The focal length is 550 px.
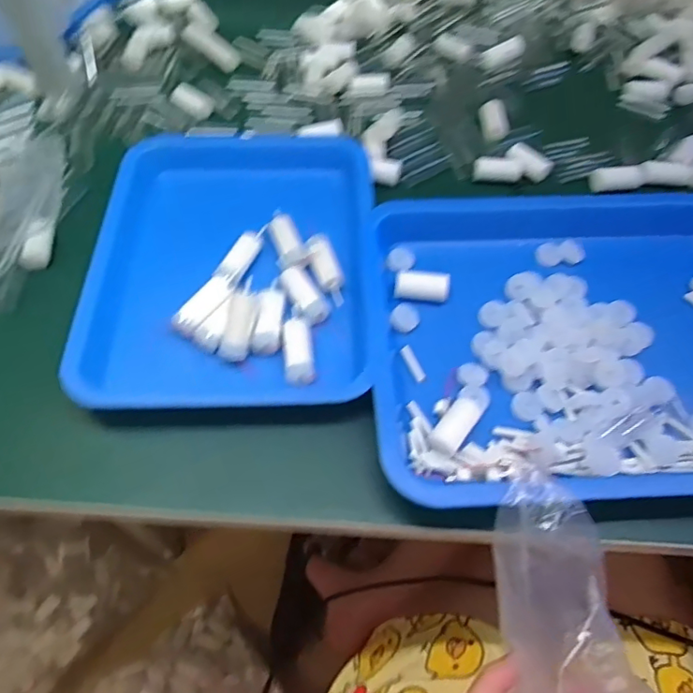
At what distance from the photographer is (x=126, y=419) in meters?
0.42

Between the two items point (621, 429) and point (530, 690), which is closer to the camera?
point (530, 690)

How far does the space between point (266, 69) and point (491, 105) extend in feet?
0.82

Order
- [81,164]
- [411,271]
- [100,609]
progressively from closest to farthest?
1. [411,271]
2. [81,164]
3. [100,609]

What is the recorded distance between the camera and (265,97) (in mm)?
588

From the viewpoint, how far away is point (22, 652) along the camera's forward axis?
0.87 meters

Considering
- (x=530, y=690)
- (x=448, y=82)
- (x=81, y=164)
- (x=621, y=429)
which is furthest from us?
(x=448, y=82)

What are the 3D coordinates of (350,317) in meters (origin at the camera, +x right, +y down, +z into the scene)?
(0.003, -0.022, 0.427)

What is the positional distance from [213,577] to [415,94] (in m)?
0.87

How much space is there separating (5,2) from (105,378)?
0.39 m

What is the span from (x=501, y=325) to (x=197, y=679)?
30.40 inches

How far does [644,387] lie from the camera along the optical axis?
15.76 inches

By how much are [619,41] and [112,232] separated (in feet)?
2.04

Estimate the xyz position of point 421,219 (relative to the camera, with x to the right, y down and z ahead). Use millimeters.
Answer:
(75, -127, 551)

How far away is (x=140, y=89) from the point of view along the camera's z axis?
0.59m

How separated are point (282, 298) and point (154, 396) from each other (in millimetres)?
120

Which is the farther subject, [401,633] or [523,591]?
[401,633]

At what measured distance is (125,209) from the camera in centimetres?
46.8

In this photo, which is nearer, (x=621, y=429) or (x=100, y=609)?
(x=621, y=429)

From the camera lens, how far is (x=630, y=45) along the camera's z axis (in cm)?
64.8

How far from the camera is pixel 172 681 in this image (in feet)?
2.81

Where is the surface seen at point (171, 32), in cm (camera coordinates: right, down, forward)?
(-20.7, -37.2, 65.3)

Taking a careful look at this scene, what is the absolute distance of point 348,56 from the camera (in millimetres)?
626
